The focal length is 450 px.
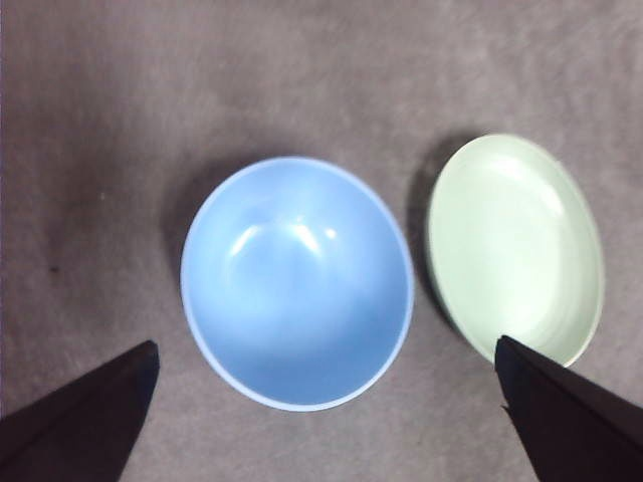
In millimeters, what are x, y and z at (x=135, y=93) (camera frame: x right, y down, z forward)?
(-117, -89, 277)

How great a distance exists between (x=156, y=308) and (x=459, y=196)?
0.25 meters

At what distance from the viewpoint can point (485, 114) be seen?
0.42m

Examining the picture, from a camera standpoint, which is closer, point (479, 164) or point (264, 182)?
point (264, 182)

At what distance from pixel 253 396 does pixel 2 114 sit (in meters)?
0.20

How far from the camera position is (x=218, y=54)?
30.8 cm

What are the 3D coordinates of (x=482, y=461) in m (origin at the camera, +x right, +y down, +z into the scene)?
(0.115, 0.165, 0.344)

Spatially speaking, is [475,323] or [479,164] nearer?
[475,323]

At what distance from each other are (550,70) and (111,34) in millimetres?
421

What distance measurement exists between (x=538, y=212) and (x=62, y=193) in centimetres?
37.2

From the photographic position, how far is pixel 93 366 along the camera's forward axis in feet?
0.79

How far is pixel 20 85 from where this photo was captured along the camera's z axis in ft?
0.82

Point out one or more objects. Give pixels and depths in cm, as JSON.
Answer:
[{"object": "plate", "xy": [514, 246], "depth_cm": 39.5}, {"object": "bowl", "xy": [296, 282], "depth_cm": 29.7}]

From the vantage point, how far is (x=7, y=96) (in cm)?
24.5

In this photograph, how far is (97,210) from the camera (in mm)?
255

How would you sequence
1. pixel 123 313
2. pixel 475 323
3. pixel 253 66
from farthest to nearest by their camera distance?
pixel 475 323 → pixel 253 66 → pixel 123 313

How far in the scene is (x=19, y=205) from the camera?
0.781ft

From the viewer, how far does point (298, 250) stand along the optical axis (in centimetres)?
30.0
